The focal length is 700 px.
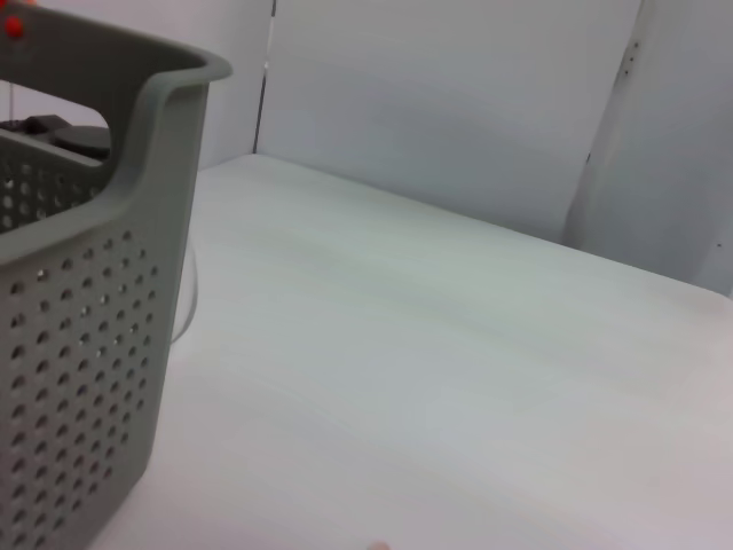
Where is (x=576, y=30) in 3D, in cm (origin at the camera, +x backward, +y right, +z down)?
(-73.2, 22.6, -25.9)

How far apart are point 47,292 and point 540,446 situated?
306mm

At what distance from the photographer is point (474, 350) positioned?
19.92 inches

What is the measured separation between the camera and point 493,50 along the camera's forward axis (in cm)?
75.7

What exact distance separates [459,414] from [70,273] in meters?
0.279

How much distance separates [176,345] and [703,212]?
0.601 meters

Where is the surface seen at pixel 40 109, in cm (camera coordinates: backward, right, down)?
(-51.6, -23.3, -12.5)

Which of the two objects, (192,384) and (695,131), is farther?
(695,131)

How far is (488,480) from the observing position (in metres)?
0.375

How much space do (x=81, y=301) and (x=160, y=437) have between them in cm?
15.7

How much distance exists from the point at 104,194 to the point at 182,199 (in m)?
0.050

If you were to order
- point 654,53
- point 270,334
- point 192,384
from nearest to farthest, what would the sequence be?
point 192,384, point 270,334, point 654,53

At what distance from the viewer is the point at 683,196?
30.15 inches

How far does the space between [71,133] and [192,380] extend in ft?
0.496

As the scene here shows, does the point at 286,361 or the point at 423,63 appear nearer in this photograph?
the point at 286,361

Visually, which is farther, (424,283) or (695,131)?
(695,131)

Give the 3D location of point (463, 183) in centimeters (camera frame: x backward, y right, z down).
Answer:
(-81.3, 12.2, -11.2)

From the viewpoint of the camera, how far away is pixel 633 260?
0.801 meters

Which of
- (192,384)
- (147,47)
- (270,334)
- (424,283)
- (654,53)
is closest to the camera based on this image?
(147,47)

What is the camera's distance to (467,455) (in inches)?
15.43

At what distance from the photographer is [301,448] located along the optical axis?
368mm

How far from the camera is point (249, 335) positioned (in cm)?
46.1

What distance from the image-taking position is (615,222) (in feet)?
2.597
